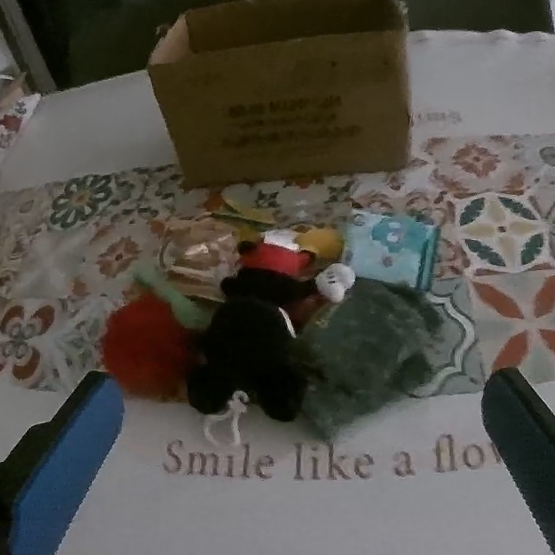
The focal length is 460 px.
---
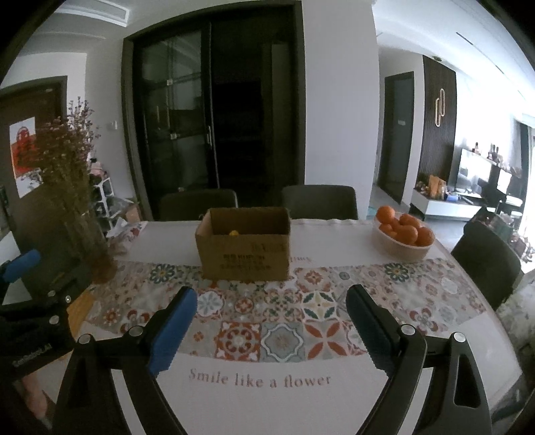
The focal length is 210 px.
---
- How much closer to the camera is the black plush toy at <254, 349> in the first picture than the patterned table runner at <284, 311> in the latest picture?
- 17.3 centimetres
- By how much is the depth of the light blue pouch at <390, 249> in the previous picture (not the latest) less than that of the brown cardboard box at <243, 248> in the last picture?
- 15.6 centimetres
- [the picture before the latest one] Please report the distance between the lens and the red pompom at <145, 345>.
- 29.6 centimetres
